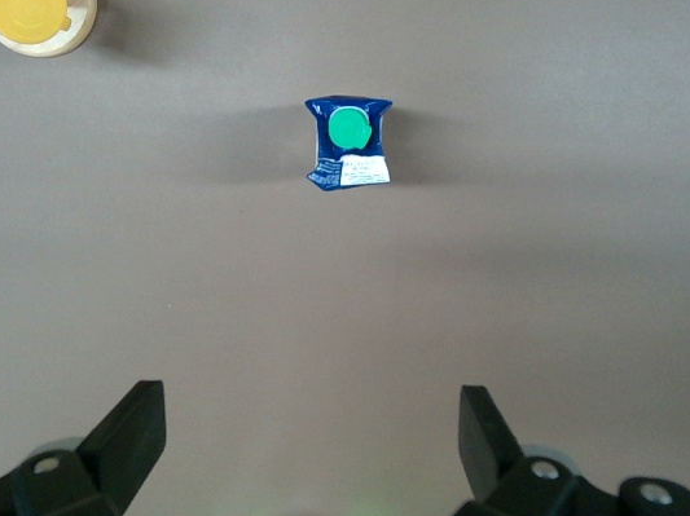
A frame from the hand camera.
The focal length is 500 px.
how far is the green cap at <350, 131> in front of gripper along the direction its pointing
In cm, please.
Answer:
23.3cm or so.
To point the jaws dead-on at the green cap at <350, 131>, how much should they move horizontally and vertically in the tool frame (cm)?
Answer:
Move the gripper 1.4cm to the right and 11.4cm up.
